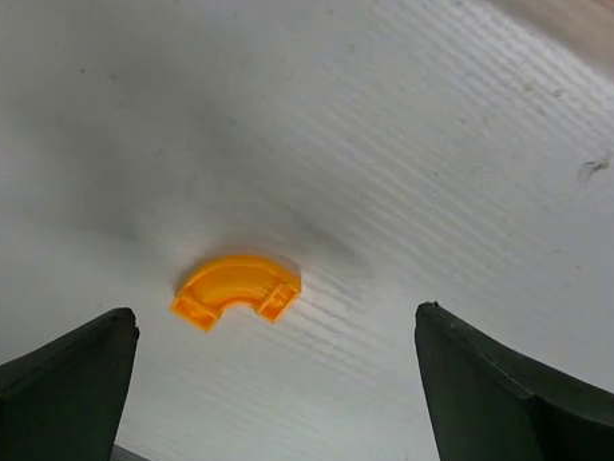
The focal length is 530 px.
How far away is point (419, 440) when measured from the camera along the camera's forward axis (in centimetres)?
20.4

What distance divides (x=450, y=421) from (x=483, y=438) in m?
0.021

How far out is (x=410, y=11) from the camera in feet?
0.499

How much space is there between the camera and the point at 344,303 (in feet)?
0.601

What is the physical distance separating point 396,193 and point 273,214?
0.131 ft

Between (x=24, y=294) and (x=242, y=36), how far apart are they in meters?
0.114

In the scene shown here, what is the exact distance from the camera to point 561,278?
18.2 centimetres

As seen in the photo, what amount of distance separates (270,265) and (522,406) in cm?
10.7

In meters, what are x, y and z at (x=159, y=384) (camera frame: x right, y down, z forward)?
(-0.055, 0.057, 0.193)

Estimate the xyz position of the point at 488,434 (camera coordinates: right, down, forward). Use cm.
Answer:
(3.2, 3.6, 9.3)

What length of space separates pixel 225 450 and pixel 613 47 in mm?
191

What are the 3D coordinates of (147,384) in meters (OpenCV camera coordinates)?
(-0.059, 0.057, 0.193)

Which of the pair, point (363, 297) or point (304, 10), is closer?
point (304, 10)

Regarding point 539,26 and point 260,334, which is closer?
point 539,26

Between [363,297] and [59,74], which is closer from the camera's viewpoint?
[59,74]

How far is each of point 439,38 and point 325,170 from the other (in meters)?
0.050

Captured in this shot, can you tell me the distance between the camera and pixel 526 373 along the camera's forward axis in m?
0.093

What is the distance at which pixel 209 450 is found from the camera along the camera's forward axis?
0.669 ft

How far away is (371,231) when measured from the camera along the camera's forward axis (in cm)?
17.4

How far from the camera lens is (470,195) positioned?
6.73 inches

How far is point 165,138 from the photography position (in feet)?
0.534
